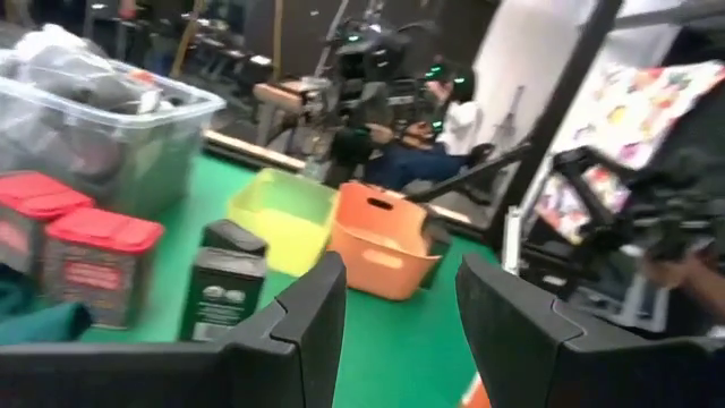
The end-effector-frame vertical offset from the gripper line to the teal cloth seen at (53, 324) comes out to 3.0 in down.
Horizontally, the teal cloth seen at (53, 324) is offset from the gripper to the left.
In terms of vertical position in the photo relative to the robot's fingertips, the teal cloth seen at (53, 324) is further down.
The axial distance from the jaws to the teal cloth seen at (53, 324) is 2.8 in.
